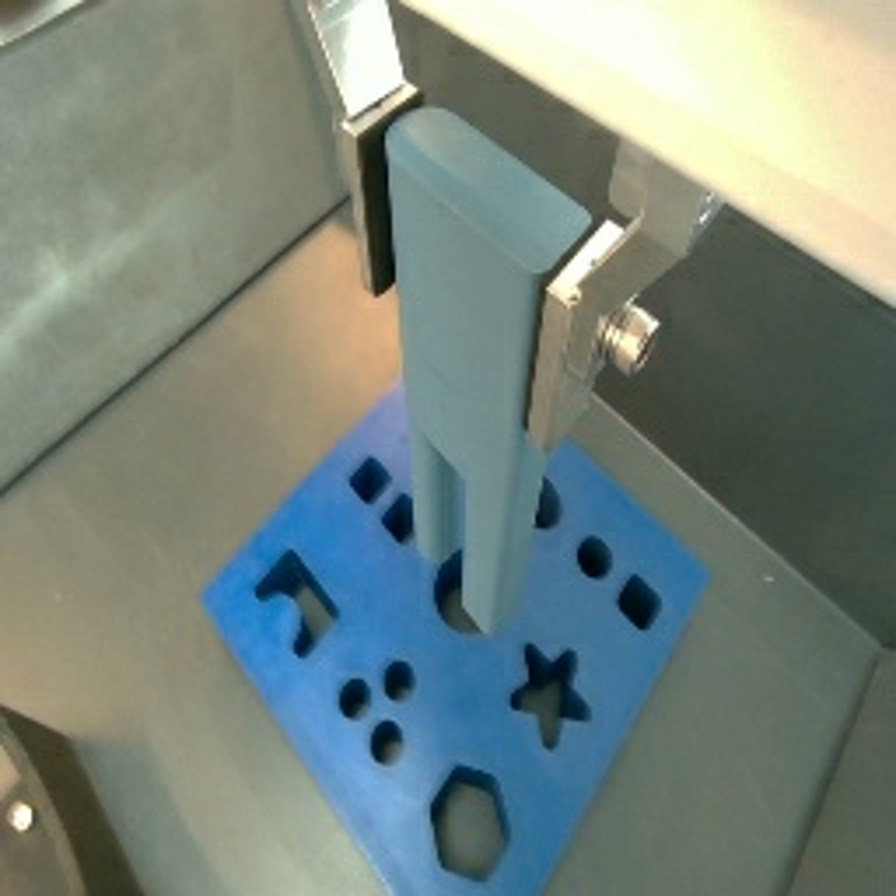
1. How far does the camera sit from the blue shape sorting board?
Around 0.332 meters.
